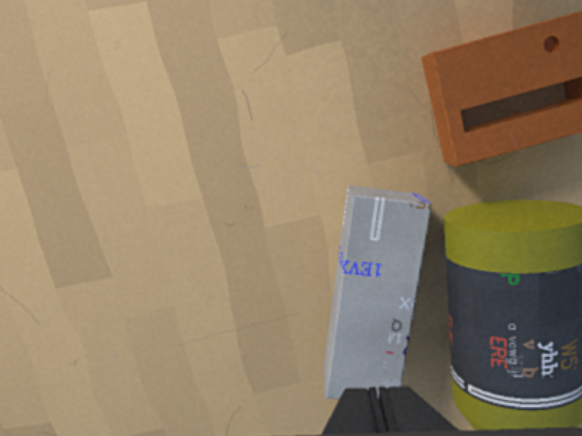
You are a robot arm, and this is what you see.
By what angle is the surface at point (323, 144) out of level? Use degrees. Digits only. 0
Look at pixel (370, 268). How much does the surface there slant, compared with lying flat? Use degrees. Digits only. 0
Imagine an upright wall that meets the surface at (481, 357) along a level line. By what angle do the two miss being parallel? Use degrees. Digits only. 40
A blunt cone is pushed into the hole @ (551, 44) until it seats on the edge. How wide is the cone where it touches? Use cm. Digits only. 0.6
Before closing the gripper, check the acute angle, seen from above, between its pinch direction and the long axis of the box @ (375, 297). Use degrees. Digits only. 82
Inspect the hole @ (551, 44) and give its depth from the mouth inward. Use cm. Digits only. 0.4
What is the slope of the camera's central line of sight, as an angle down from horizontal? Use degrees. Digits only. 78
